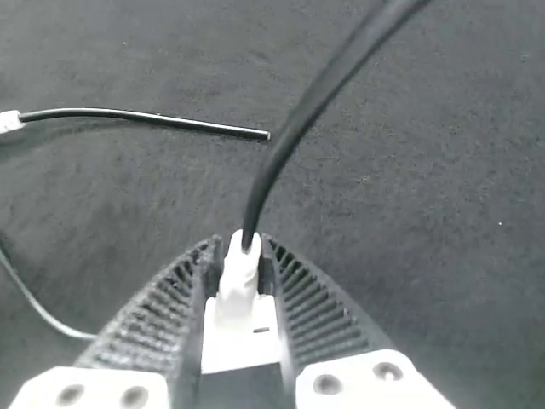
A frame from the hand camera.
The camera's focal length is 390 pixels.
> Compute the depth of the spot at pixel column 473, row 201 in camera coordinates.
About 6.6 inches.
> Give the depth of the spot at pixel column 174, row 337 relative to the camera.
3.4 inches.
> Say the depth of the spot at pixel column 113, row 397.
The camera is 2.8 inches from the spot at pixel column 113, row 397.
> From where the camera stands, is the white two-prong plug at column 237, row 298 or the spot at pixel column 413, row 273 closer?
Going with the white two-prong plug at column 237, row 298.
